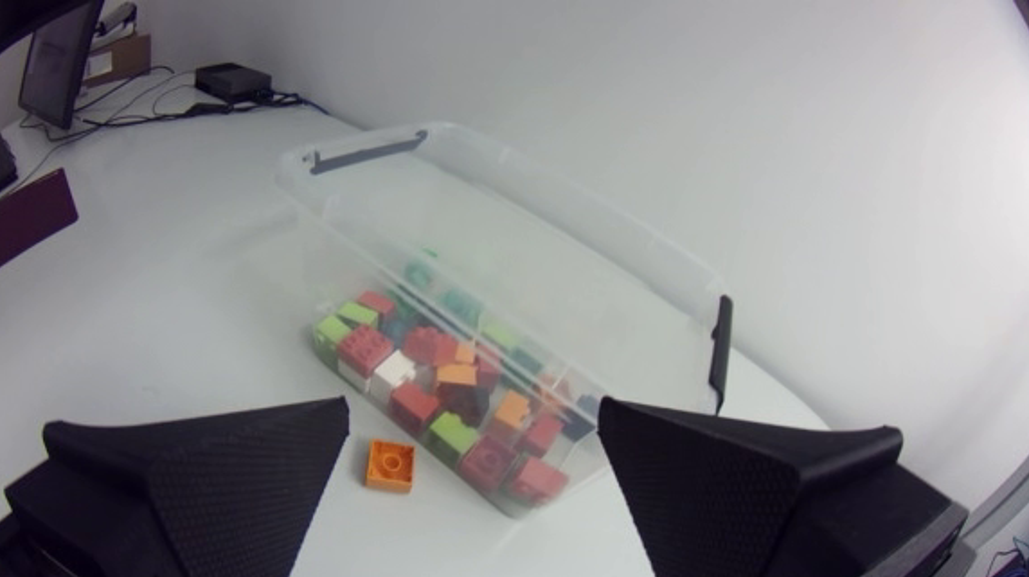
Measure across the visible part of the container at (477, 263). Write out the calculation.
Real span ≈ 22.8 cm
Edge pixels: (395, 420), (574, 185)
Span in pixels = √((574 - 395)² + (420 - 185)²) = 295 px
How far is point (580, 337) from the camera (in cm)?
35.6
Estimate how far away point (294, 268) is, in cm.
41.0
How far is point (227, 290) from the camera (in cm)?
35.7
